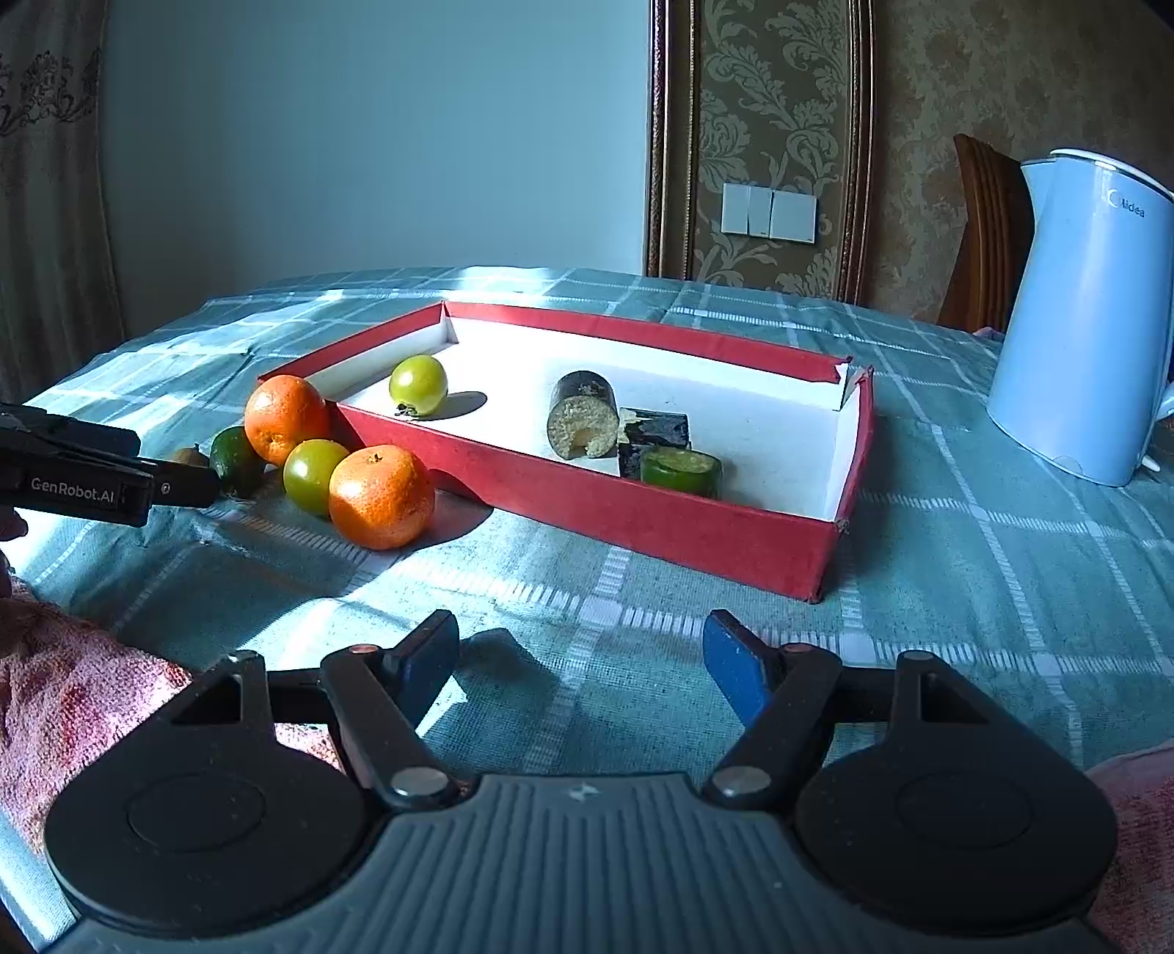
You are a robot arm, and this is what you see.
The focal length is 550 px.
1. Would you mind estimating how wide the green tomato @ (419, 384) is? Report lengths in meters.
About 0.034 meters.
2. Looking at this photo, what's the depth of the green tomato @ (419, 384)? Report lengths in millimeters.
About 288 millimeters.
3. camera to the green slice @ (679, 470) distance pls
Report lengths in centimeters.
About 19.6 centimeters.
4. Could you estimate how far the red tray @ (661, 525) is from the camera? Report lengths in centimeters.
About 19.3 centimeters.
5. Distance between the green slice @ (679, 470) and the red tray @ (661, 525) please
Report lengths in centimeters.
About 2.1 centimeters.
